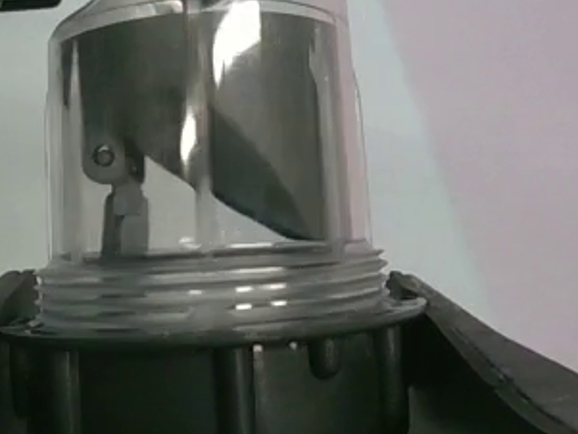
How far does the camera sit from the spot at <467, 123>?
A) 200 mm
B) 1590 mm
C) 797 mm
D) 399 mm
C

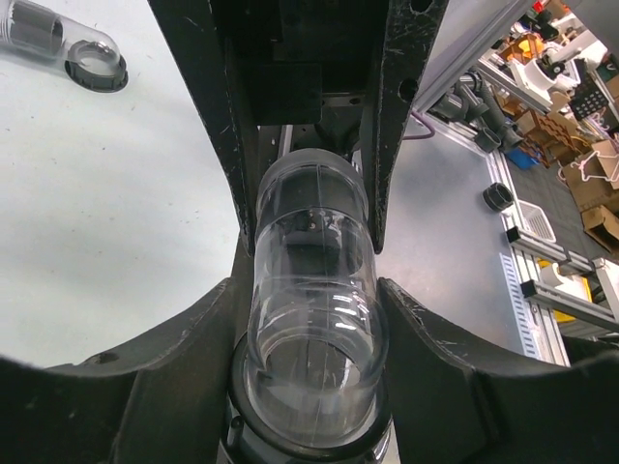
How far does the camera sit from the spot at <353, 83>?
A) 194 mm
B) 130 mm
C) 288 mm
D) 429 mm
A

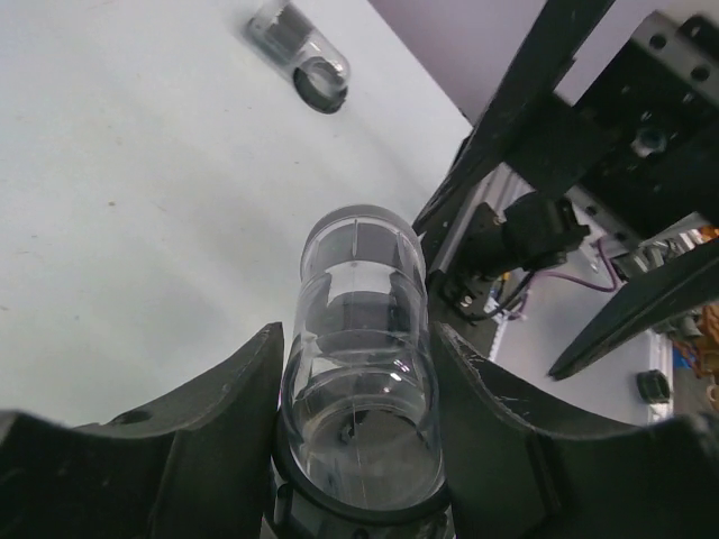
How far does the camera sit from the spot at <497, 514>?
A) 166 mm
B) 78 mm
B

